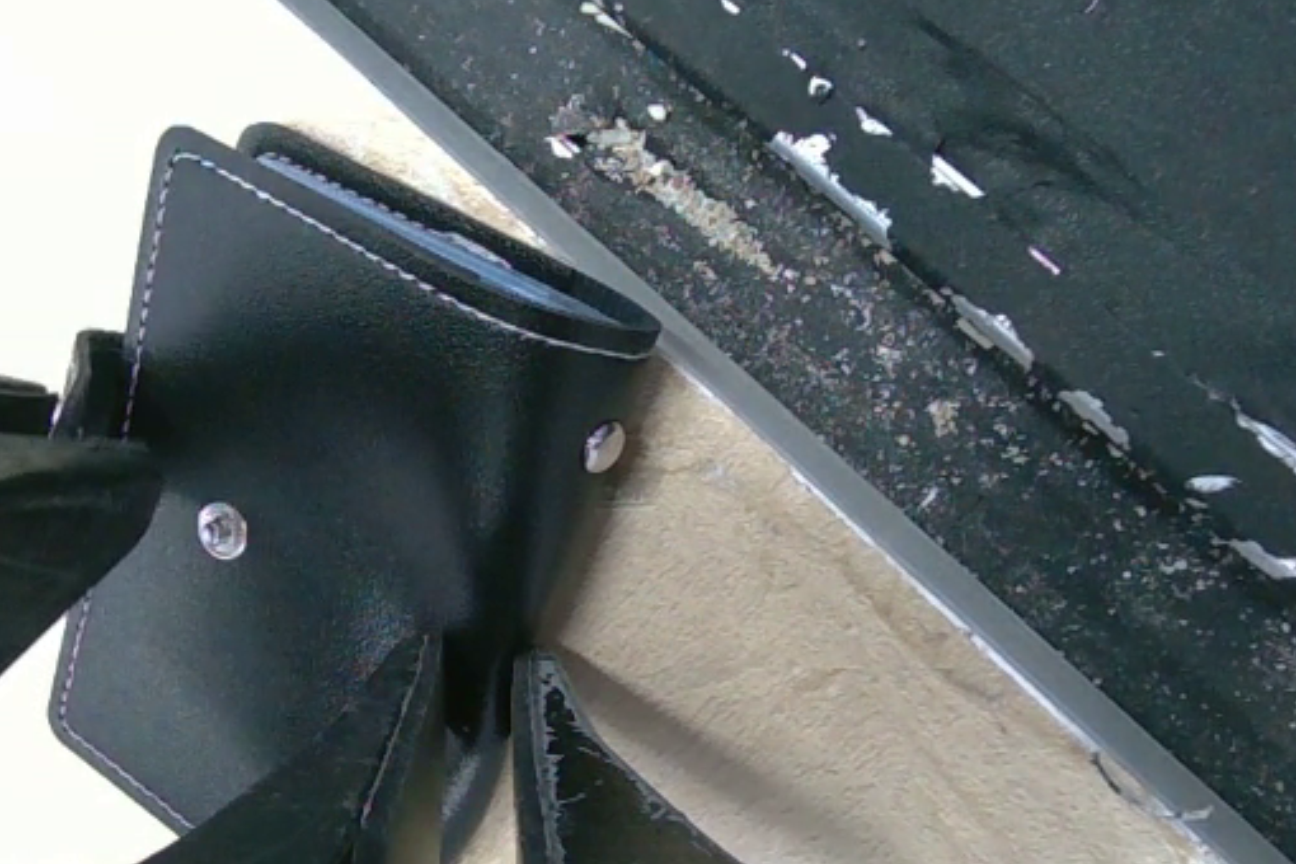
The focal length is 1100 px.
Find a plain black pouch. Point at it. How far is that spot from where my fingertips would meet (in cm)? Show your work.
Where the fingertips would meet: at (479, 672), depth ~ 14.8 cm
Plain black pouch: at (367, 369), depth ~ 13.7 cm
Forward = object depth - fingertip depth = 13.7 - 14.8 = -1.1 cm
Right of the fingertips ~ -1.4 cm
Down from the fingertips ~ -4.0 cm
Straight-line distance = sqrt(forward**2 + right**2 + down**2) = sqrt((-1.1)**2 + (-1.4)**2 + (-4.0)**2) = 4.4 cm
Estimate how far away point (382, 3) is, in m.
0.168
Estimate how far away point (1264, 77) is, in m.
0.098
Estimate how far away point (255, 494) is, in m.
0.152
